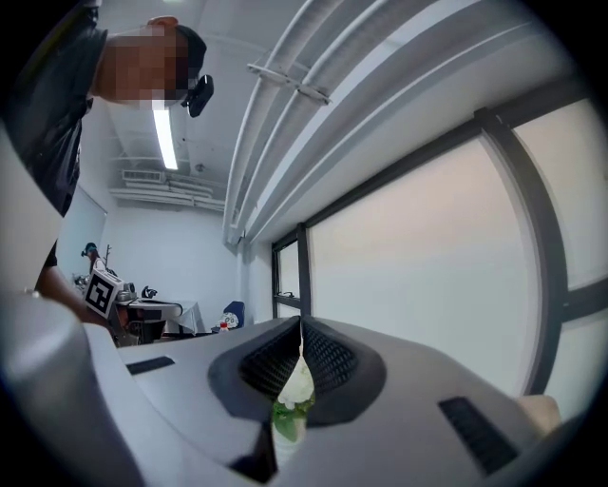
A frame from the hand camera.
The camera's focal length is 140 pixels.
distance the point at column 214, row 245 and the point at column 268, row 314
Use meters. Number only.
1.7

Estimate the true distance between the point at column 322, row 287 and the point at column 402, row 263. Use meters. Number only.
0.7

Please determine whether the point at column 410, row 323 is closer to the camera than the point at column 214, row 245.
Yes

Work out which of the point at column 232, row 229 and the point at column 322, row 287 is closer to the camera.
point at column 322, row 287

